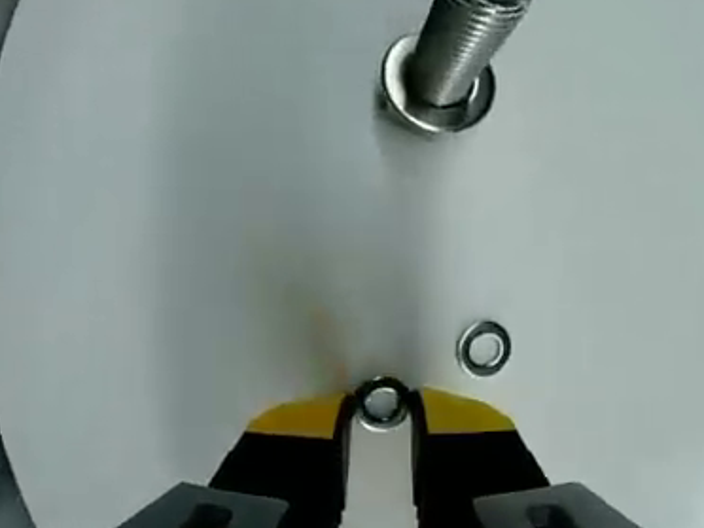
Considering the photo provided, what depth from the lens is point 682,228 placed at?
13.3cm

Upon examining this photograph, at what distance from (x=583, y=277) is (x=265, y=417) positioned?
118mm

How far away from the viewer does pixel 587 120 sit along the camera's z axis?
0.131 m

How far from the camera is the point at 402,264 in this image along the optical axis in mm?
129

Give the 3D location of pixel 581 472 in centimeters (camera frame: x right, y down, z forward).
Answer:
(9.5, 9.2, 13.3)

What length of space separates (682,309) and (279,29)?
20.7 centimetres

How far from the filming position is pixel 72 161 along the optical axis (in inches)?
4.93

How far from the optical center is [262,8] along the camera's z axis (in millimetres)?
127

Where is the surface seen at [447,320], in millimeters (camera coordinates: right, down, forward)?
(32, 19, 130)

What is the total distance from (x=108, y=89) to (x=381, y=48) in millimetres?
108

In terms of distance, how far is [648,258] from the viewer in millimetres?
133

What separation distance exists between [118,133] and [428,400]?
0.458 feet

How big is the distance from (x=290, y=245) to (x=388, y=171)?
40 mm

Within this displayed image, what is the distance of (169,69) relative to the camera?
126 mm

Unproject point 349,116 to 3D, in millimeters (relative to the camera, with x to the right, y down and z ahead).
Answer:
(-1, -50, 129)

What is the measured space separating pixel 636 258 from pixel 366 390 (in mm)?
118

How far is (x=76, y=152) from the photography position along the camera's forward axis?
125mm

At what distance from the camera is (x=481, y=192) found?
13.0cm
